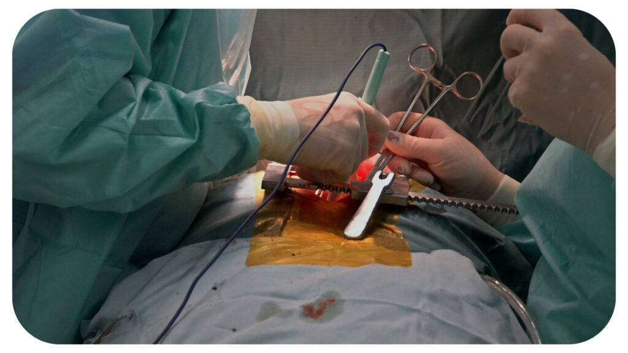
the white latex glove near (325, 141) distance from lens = 115.0 cm
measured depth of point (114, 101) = 98.2 cm
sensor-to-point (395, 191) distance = 119.2 cm
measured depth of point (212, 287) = 98.8 cm
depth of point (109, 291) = 107.6 cm
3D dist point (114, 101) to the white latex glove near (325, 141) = 31.7 cm
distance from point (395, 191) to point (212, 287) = 34.4 cm
